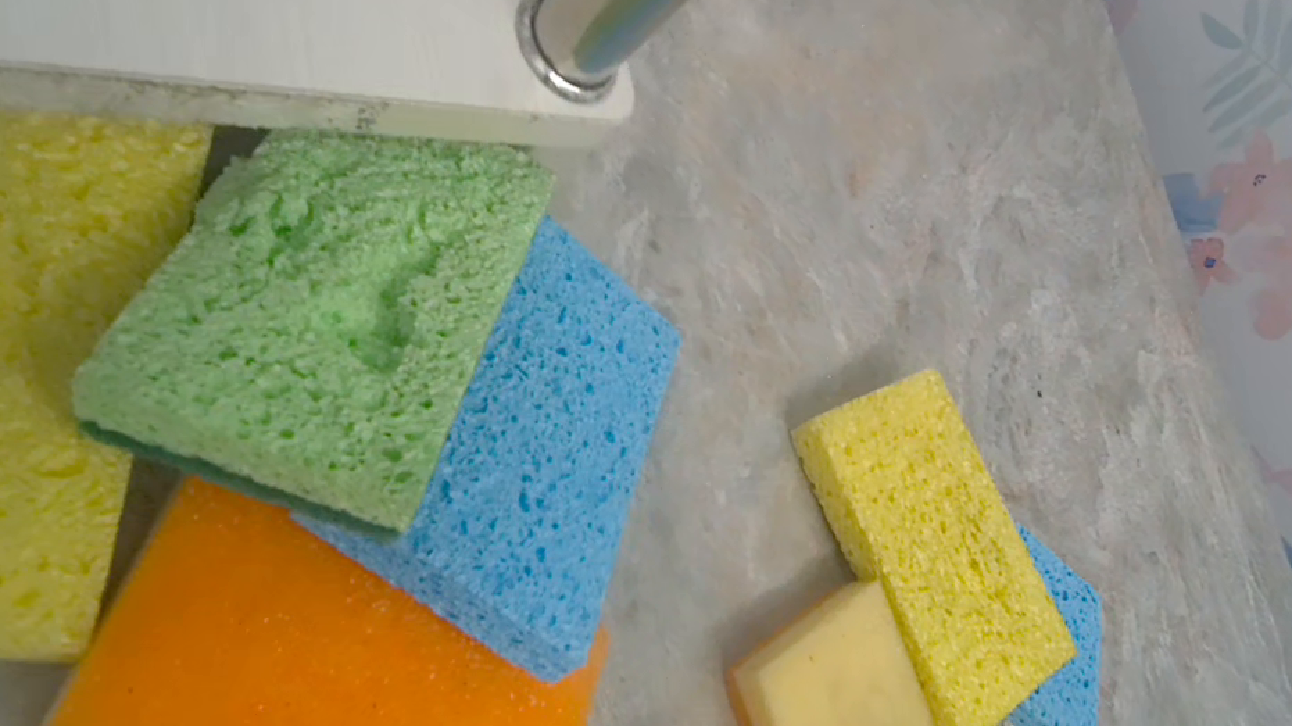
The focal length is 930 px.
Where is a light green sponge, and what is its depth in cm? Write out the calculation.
Pixel: (276, 372)
Opposite edges: (184, 241), (476, 366)
Apparent size = √((476 − 184)² + (366 − 241)²) = 318 px
Physical size ≈ 6.9 cm
Distance from the camera = focal length × physical size ÷ apparent size = 930 × 6.9 ÷ 318 = 20.2 cm
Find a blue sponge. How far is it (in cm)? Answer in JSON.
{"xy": [508, 546], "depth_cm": 23.1}
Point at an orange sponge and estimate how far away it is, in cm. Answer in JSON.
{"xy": [276, 690], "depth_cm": 20.3}
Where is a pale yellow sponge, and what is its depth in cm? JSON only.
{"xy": [887, 453], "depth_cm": 36.3}
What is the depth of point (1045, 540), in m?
0.46
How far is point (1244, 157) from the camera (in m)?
0.73
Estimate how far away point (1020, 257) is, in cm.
52.3
